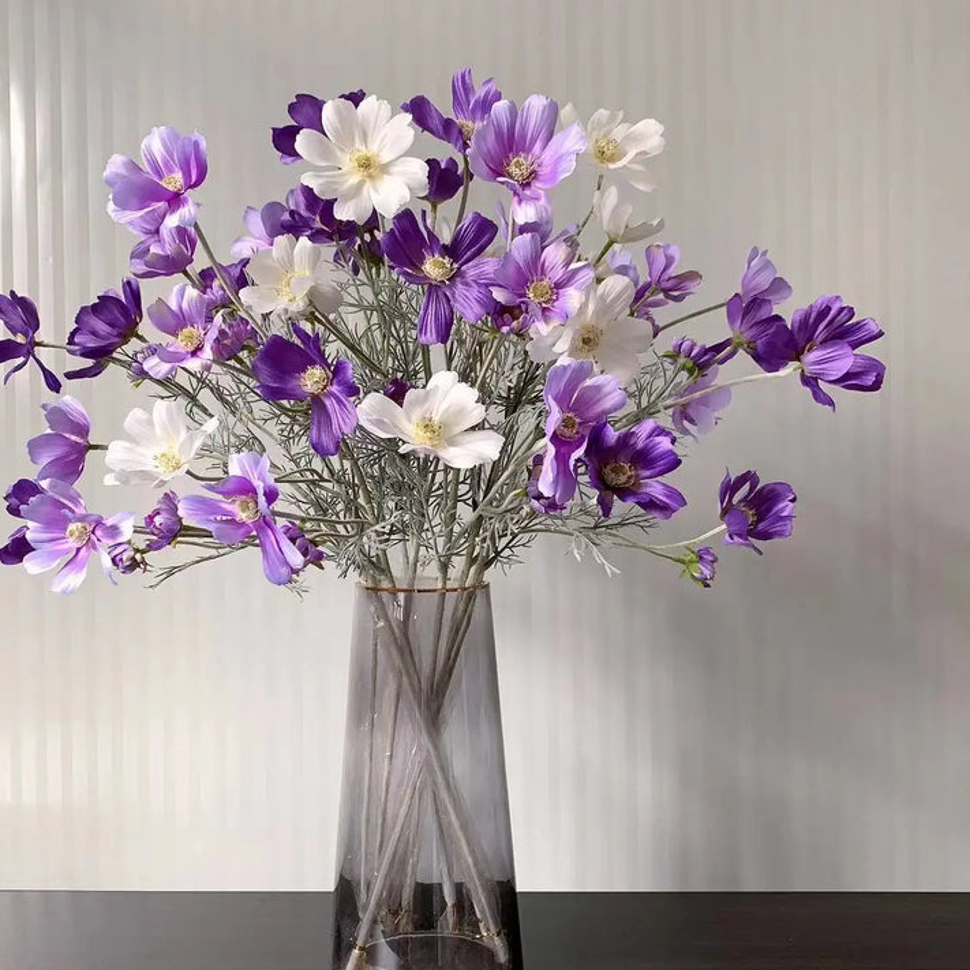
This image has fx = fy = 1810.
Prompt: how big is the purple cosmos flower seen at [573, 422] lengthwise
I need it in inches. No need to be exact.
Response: Around 3 inches.

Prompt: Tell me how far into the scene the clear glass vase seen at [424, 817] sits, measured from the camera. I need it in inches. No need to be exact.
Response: Around 44 inches.

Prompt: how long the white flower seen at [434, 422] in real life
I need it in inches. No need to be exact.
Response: Around 3 inches.

